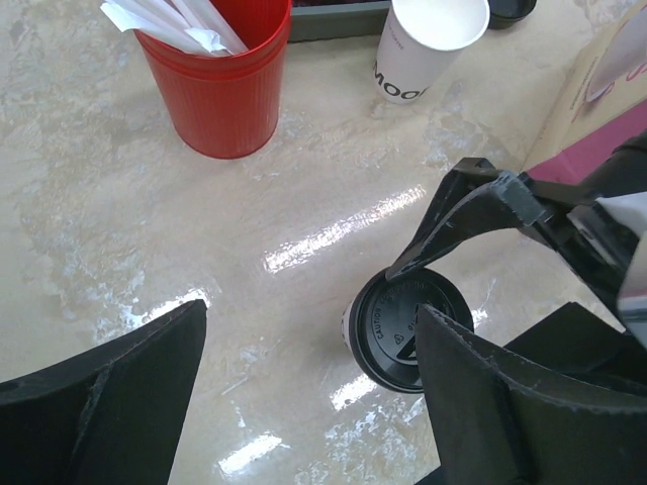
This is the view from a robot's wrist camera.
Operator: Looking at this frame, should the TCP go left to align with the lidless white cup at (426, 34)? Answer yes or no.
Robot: no
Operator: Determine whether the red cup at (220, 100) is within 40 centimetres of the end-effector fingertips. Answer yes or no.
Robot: yes
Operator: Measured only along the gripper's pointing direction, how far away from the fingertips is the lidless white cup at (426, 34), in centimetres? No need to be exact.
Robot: about 27 centimetres
